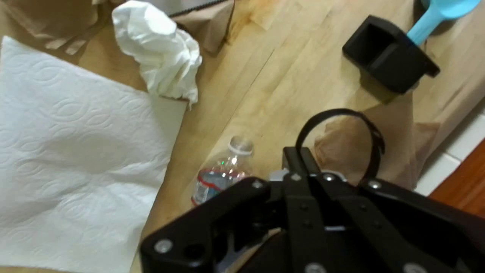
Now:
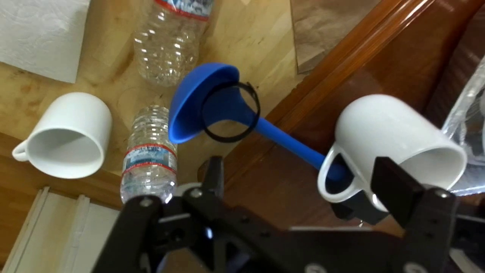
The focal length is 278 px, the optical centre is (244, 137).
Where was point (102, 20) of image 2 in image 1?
[155, 222]
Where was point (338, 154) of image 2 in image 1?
out of view
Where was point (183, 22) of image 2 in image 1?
hidden
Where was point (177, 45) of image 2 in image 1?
hidden
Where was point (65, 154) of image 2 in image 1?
out of view
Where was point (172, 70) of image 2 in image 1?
hidden
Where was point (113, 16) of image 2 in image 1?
[164, 217]
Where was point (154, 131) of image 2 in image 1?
out of view
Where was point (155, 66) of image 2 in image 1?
hidden
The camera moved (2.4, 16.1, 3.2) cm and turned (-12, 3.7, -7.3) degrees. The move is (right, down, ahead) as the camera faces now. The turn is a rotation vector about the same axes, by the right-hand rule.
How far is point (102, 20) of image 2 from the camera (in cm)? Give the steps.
Same point in image 1: (155, 222)
Lens distortion: small
Without the rotation = (155, 222) rotated by (12, -3.7, 7.3) degrees = (132, 150)
Shift in y = 150 - 20 = 130 px
Pixels from centre = 150 - 137 = 13 px
Depth = (focal length · move down - pixels from centre · move ahead) / shift = (278 · 16.1 - 13 · 3.2) / 130 = (4475.8 - 41.6) / 130 = 4434.2 / 130 = 34.1 cm
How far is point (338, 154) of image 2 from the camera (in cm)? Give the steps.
Same point in image 1: out of view, so can't triangulate
Depth ≈ 31.0 cm
